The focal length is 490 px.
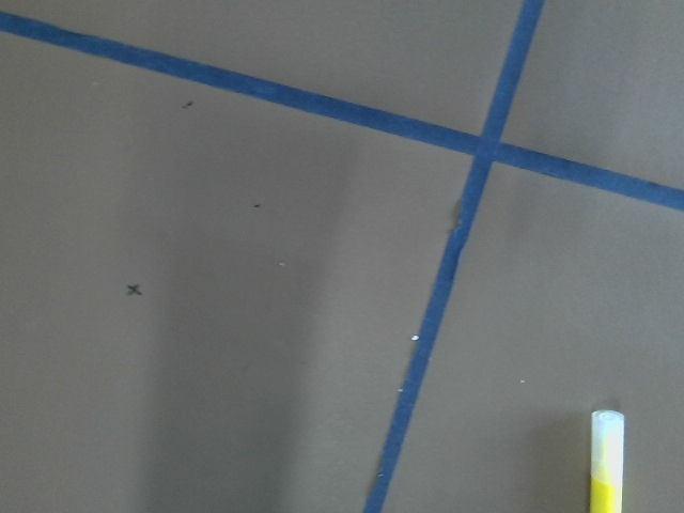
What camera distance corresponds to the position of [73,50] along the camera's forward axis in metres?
0.26

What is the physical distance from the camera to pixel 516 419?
275 mm

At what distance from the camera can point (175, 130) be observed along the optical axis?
0.871 feet

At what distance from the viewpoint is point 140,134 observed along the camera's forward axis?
267 millimetres

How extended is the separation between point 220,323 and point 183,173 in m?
0.09

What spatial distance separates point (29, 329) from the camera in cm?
28.5

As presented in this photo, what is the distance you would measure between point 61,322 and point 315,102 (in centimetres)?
19.1

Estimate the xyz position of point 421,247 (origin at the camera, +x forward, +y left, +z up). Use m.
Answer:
(0.266, -0.042, 0.004)

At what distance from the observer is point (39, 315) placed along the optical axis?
28.3 cm

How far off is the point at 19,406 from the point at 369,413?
206 millimetres

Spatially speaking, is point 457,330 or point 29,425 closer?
point 457,330

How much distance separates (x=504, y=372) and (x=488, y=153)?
0.12m

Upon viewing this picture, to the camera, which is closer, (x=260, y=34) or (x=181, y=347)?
(x=260, y=34)

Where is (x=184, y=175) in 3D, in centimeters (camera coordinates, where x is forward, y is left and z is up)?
(26.8, 8.6, 4.3)

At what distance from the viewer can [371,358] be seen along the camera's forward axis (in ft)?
0.91

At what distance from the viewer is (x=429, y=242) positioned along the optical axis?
26.6 cm

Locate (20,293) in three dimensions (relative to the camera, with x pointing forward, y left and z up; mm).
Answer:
(282, 185, -22)

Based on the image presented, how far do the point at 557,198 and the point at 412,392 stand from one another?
0.430 ft

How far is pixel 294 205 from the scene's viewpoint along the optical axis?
0.27m

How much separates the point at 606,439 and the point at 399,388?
0.12m
